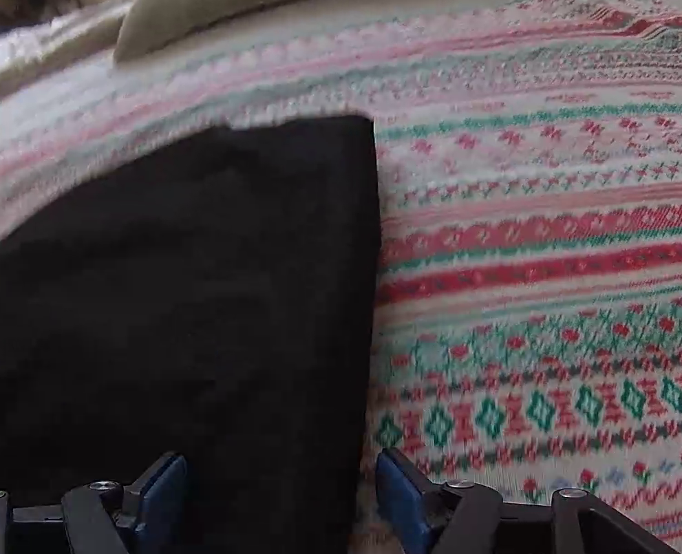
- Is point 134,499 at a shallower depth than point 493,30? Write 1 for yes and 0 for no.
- 1
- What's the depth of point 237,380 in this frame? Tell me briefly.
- 5.7in from the camera.
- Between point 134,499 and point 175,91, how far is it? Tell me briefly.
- 19.4in
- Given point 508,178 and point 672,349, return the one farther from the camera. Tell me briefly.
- I'd go with point 508,178.
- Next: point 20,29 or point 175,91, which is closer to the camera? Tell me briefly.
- Looks like point 175,91.
